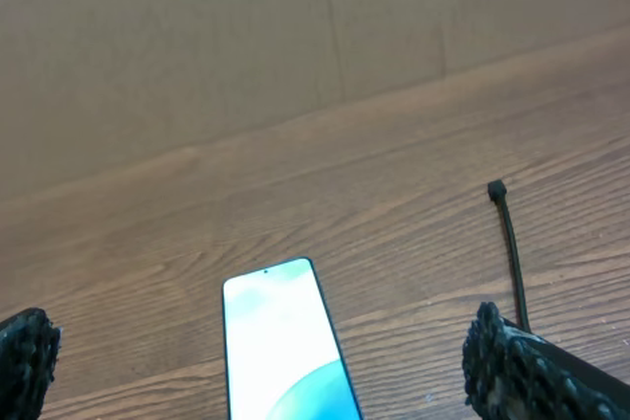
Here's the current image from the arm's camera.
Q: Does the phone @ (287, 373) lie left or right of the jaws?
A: right
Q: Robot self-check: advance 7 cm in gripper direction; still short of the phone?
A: yes
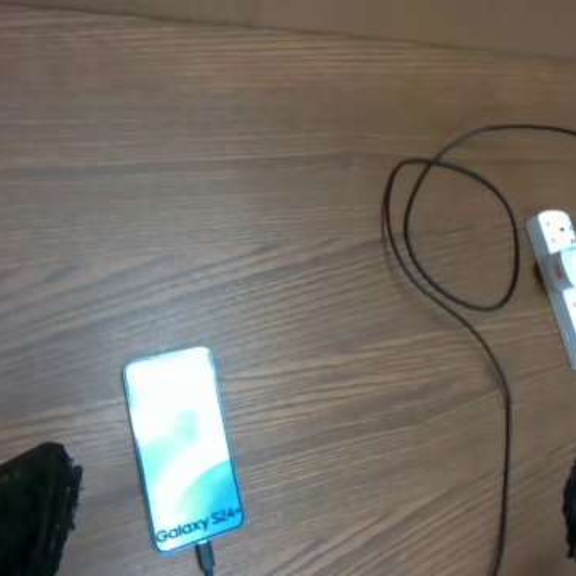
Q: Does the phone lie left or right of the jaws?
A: left
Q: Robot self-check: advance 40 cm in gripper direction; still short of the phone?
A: no
